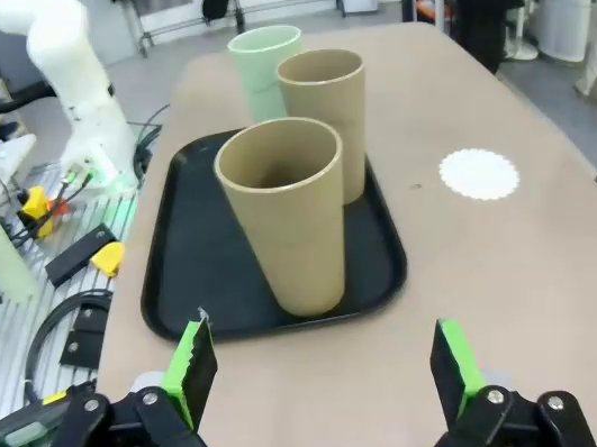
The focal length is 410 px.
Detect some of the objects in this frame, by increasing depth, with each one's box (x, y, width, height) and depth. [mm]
1. tan cup: [215, 118, 130, 198]; 326 mm
2. tan cup: [278, 49, 87, 155]; 337 mm
3. light green cup: [228, 25, 74, 97]; 419 mm
4. black tray: [142, 130, 264, 210]; 428 mm
5. yellow plastic part: [91, 241, 34, 36]; 622 mm
6. yellow plastic part: [21, 186, 33, 52]; 690 mm

